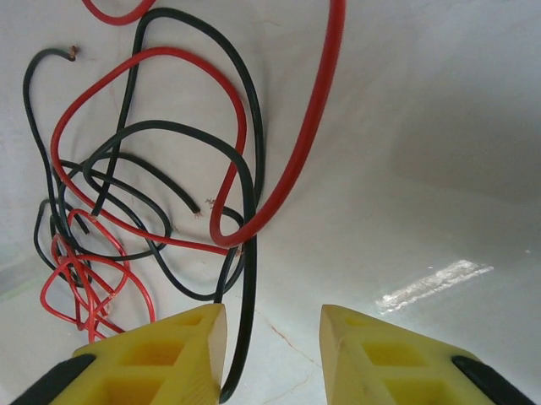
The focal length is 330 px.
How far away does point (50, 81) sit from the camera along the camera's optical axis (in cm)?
18.7

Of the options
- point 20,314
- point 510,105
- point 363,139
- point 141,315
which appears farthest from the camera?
point 20,314

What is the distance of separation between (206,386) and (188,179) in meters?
0.10

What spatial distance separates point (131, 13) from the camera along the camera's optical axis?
0.13m

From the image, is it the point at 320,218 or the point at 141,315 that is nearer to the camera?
the point at 320,218

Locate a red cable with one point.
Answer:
[313,118]

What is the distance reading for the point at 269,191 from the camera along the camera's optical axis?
13.1 cm

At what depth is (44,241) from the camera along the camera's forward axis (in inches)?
11.23

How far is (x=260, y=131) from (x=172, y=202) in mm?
72

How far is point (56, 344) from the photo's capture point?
392mm

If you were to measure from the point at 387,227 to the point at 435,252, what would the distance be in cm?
1.6

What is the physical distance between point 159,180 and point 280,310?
0.285 feet

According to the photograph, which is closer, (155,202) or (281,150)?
(281,150)

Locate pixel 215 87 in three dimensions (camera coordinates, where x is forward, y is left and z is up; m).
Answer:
(0.127, 0.020, 0.044)

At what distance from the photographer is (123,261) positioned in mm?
214

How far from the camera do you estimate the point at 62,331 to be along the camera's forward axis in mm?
356

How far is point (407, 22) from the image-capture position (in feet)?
0.28

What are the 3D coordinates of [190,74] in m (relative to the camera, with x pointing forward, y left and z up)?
(0.131, 0.031, 0.051)
